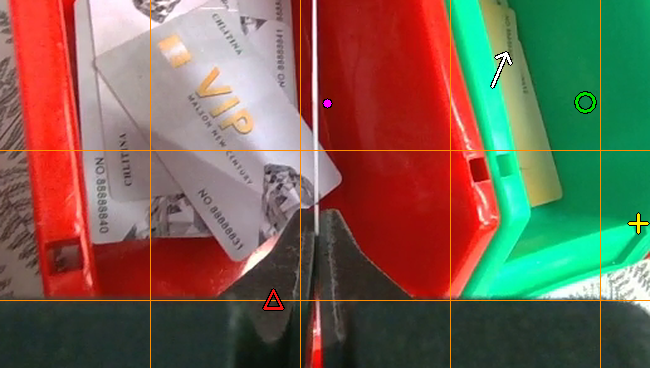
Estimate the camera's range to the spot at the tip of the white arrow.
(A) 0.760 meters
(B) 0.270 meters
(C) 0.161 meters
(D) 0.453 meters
(B)
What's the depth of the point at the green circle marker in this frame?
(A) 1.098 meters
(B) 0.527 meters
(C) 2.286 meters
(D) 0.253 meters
(D)
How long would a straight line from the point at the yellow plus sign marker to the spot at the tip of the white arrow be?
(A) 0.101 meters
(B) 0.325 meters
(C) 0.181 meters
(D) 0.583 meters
(A)
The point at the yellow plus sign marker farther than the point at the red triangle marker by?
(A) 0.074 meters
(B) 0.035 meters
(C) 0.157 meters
(C)
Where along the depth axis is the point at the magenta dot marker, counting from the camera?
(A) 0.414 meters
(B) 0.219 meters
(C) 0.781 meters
(B)
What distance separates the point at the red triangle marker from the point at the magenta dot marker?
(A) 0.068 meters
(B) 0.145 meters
(B)
